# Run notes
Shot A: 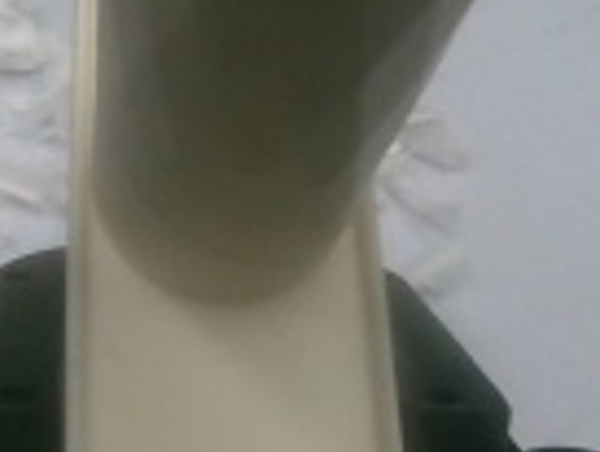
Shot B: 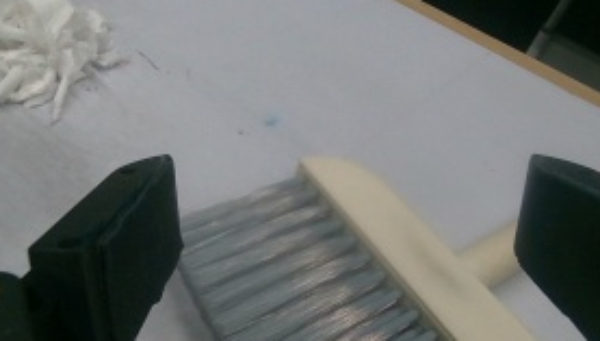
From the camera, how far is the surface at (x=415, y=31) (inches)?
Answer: 17.0 inches
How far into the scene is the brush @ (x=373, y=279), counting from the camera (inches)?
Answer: 7.5 inches
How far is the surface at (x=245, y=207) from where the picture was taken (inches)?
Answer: 8.4 inches
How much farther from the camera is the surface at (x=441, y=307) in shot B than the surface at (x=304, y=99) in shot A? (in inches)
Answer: 4.2 inches
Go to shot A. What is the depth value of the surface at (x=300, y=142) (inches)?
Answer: 3.1 inches
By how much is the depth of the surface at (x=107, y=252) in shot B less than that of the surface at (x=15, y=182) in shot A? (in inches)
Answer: 7.9 inches
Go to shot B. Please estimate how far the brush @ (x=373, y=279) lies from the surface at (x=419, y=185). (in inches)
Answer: 3.5 inches
